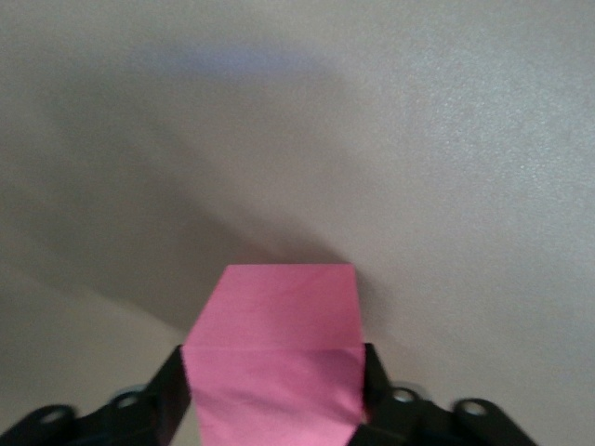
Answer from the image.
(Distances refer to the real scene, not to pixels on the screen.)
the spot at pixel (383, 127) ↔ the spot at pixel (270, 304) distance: 3.2 in
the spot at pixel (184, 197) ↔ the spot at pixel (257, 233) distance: 1.4 in
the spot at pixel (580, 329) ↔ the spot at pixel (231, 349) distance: 6.3 in
